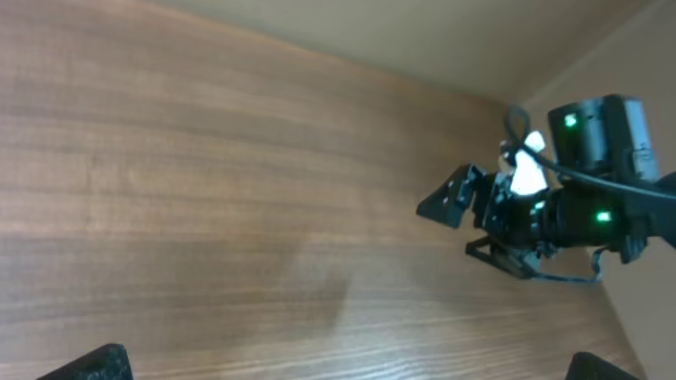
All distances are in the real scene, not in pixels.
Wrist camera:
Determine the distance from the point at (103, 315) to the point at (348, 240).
It comes to 31.6 cm.
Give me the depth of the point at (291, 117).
Roughly 70.2 cm from the viewpoint.
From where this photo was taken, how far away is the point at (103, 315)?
About 43.1 cm from the camera.
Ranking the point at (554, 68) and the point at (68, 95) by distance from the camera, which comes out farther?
That would be the point at (554, 68).
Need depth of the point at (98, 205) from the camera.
It's roughly 48.3 cm from the lens.
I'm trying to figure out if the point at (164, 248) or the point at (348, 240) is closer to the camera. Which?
The point at (164, 248) is closer to the camera.
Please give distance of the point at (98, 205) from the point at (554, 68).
They're about 96.7 cm apart.
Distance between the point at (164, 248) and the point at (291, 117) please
That's roughly 29.5 cm.
